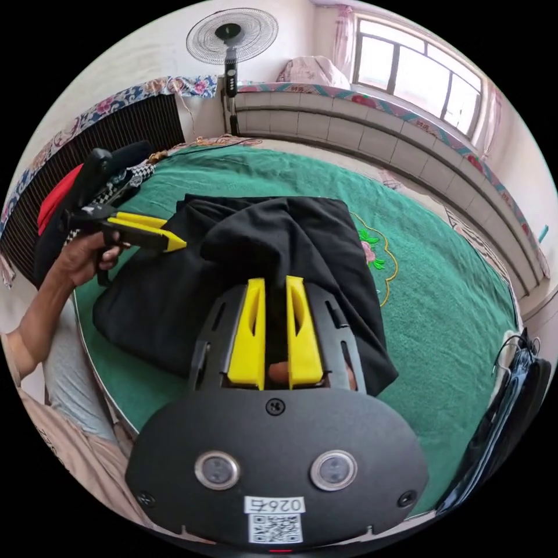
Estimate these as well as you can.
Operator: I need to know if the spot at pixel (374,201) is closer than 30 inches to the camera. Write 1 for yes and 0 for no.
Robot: 1
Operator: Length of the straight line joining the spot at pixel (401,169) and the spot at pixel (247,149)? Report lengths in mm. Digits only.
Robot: 1330
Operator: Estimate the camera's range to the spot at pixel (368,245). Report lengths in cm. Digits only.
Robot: 36.2
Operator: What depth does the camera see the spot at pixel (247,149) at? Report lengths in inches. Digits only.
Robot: 27.3
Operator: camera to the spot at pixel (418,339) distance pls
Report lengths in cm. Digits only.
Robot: 24.5
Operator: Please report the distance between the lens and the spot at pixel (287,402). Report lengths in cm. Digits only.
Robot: 4.8
